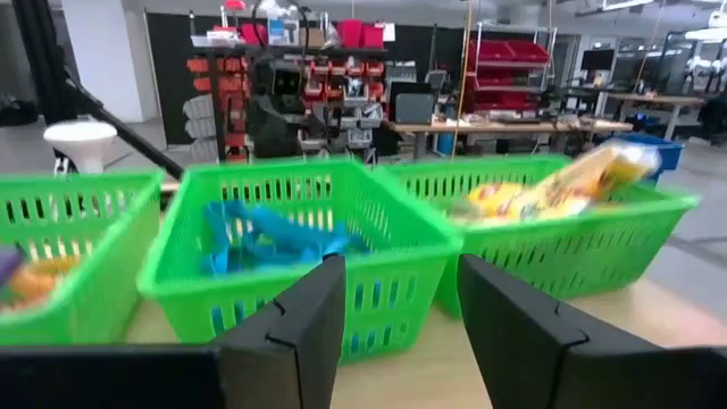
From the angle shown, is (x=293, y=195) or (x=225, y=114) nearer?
(x=293, y=195)

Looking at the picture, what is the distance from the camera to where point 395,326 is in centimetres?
17.0

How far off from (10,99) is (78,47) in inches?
39.42

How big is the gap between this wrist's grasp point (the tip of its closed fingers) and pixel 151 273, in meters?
0.091

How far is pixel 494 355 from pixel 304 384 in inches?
1.70

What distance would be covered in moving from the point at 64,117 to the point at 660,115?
556.9 centimetres

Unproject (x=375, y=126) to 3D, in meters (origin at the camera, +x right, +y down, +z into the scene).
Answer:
(0.067, -0.518, 2.380)

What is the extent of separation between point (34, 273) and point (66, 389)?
0.211m

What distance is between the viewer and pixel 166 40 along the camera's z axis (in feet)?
11.853

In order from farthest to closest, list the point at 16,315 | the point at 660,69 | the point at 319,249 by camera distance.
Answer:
the point at 660,69, the point at 319,249, the point at 16,315

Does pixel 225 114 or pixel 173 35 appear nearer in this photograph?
pixel 225 114

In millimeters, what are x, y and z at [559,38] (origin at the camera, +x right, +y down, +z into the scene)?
(2558, -2216, 4770)

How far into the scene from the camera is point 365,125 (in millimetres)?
2344

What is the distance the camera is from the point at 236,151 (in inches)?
105.76

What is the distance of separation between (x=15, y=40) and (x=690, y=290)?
6.711m

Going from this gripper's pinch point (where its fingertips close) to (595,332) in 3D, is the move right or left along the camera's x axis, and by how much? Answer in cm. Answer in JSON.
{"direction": "right", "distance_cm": 2.8}

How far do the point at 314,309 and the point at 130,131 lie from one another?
0.726m

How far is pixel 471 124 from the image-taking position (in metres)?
2.506

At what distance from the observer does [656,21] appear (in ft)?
14.646

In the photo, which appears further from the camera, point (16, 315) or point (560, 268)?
point (560, 268)

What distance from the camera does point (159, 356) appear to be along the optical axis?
3.4cm

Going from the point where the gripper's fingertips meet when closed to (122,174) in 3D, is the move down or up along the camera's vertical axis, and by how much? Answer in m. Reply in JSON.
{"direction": "up", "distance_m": 0.038}

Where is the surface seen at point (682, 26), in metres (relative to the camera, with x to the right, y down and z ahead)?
(3.875, -2.197, 4.429)

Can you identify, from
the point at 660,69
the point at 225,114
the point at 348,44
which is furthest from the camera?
the point at 660,69

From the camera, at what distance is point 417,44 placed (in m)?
4.416

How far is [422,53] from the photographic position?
4.452 m

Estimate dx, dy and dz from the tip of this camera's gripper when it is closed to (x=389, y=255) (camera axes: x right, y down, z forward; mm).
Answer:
(-1, 1, 39)
